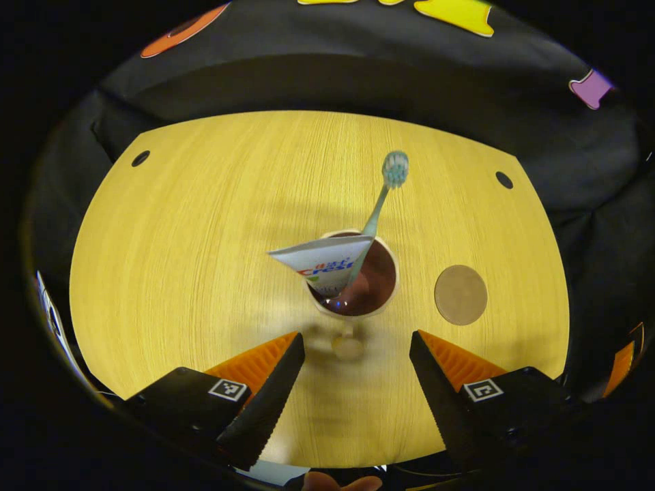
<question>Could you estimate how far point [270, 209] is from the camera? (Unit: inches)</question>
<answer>12.2 in.</answer>
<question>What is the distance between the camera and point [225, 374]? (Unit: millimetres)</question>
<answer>86 mm.</answer>
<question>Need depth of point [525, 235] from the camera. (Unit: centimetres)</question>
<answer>32.6 cm.</answer>
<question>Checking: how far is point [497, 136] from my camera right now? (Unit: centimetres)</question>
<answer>38.7 cm.</answer>
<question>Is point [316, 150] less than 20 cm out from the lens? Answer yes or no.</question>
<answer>No.</answer>
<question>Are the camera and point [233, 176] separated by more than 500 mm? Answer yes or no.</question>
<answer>No.</answer>
